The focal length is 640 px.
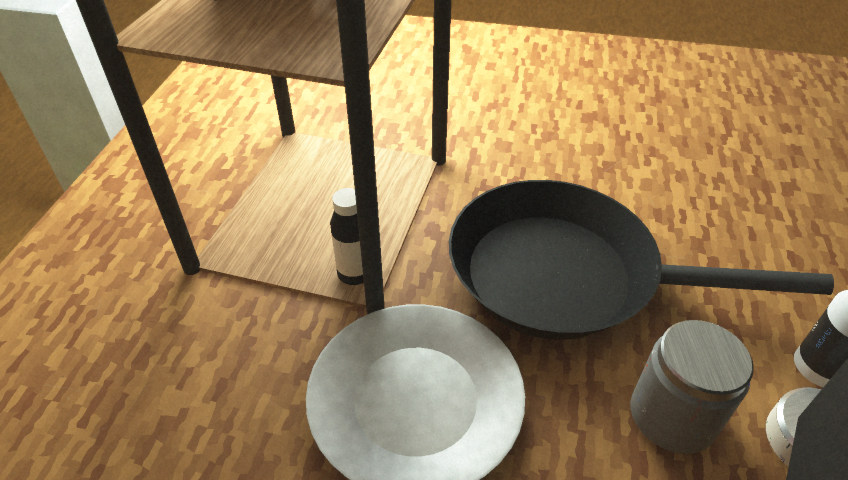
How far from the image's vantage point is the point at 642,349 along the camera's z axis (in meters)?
0.684

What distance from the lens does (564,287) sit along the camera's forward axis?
2.425ft

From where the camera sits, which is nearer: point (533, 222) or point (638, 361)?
point (638, 361)

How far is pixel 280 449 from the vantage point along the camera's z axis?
1.977 ft

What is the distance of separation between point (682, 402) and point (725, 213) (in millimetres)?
380

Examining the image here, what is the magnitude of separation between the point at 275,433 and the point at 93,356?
225 mm

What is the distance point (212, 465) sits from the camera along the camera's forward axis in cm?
59.1

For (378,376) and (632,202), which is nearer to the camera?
(378,376)

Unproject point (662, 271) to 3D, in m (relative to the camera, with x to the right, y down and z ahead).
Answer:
(0.264, 0.035, 0.704)

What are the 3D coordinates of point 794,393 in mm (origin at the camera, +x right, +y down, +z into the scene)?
(353, 146, 607)

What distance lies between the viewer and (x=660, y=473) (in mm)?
587

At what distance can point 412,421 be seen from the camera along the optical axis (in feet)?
2.031

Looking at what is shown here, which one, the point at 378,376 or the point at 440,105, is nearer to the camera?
the point at 378,376

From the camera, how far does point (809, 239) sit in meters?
0.801

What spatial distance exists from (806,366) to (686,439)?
181 millimetres

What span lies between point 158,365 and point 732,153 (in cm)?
81.2

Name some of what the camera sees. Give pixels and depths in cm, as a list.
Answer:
- plate (415, 397): 63.8 cm
- bottle (346, 237): 68.3 cm

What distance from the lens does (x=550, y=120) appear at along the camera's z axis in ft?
3.217
